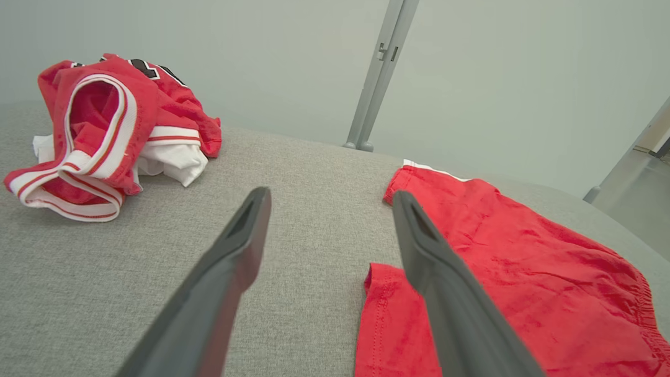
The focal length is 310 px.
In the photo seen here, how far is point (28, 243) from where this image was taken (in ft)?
0.64

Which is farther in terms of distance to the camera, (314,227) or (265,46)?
(265,46)

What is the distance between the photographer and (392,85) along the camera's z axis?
752 millimetres

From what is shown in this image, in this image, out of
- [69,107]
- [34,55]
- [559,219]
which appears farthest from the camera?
[34,55]

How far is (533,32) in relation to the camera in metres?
0.73

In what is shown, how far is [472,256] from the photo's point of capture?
308mm

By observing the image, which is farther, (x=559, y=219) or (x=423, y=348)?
(x=559, y=219)

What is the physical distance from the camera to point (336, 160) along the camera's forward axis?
1.401 feet

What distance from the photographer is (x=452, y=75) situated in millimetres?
764

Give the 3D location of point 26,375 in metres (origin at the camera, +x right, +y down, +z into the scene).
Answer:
(-0.162, 0.099, 0.144)

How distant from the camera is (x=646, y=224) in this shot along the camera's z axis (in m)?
1.69

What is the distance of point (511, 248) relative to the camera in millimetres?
336

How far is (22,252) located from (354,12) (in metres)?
0.66

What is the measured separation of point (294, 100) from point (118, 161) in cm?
54.9

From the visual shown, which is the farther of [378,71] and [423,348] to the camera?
[378,71]

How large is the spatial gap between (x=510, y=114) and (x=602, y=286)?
0.67m

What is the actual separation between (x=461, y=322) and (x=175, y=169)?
0.28 metres

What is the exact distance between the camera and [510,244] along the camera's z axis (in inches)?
13.52

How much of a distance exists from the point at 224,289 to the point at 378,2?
2.327 feet

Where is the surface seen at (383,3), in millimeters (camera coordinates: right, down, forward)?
(103, -393, 632)

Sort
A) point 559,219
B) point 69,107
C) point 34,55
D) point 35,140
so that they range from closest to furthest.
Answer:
1. point 69,107
2. point 35,140
3. point 559,219
4. point 34,55

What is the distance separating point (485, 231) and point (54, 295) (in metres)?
0.39

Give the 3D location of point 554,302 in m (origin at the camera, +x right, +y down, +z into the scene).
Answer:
(0.199, 0.103, 0.275)
